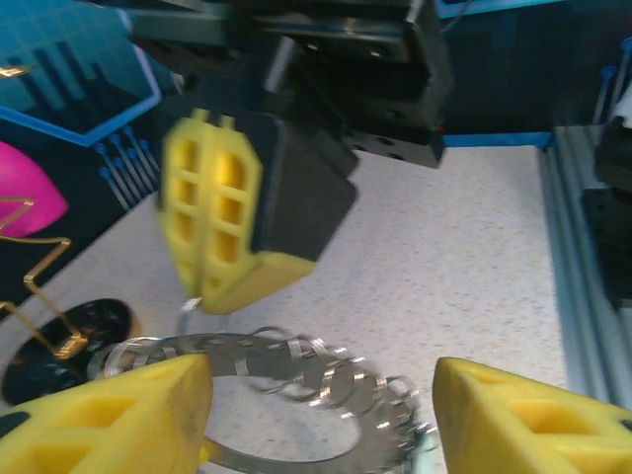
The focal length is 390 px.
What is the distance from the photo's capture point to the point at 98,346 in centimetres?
44.3

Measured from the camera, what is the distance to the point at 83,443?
59mm

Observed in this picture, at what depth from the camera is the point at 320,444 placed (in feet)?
1.068

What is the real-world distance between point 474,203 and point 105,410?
54.3cm

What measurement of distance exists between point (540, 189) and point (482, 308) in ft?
0.797

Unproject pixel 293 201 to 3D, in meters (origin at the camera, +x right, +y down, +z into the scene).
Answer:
(-0.006, -0.010, 0.111)

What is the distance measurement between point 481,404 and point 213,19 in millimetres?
122

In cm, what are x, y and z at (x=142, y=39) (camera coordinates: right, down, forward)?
(-5.8, -6.6, 12.7)

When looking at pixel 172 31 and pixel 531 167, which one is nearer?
pixel 172 31

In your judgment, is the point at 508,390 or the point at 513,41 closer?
the point at 508,390

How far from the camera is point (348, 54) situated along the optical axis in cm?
10.7

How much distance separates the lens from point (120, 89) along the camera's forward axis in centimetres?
72.1

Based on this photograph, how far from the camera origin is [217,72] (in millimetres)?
112

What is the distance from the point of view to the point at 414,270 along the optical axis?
464mm

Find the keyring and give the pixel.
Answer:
[295, 355]

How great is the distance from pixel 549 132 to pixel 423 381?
0.543 meters

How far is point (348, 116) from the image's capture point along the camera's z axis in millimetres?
130

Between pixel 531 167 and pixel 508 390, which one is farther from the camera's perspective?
pixel 531 167
